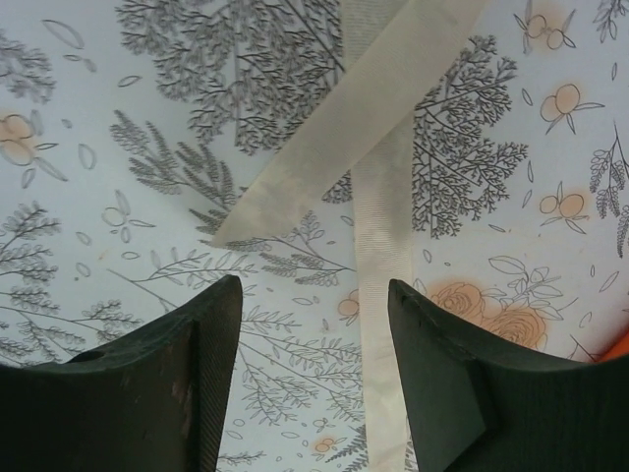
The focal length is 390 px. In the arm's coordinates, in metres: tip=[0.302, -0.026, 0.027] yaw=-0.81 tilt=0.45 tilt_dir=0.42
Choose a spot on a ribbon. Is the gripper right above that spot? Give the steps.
Ribbon: pixel (383, 226)
Where the gripper would land: (307, 261)
Offset right in the image ≈ 0.032 m
Offset up in the image ≈ 0.015 m
Image right, in the arm's axes = (cos(yaw), sin(yaw)) = (cos(-0.81), sin(-0.81)) = (0.689, -0.724)
Image up, in the arm's axes = (-sin(yaw), cos(yaw)) = (0.724, 0.689)
Move = offset right * image right + offset up * image up = 0.032 * (0.689, -0.724) + 0.015 * (0.724, 0.689) = (0.033, -0.013) m
Target = tip + move = (0.302, -0.026) + (0.033, -0.013) = (0.335, -0.039) m
Length of the move = sqrt(0.033^2 + (-0.013)^2) = 0.035 m
Lined up (within 0.02 m)? 0.035 >= 0.02, so no
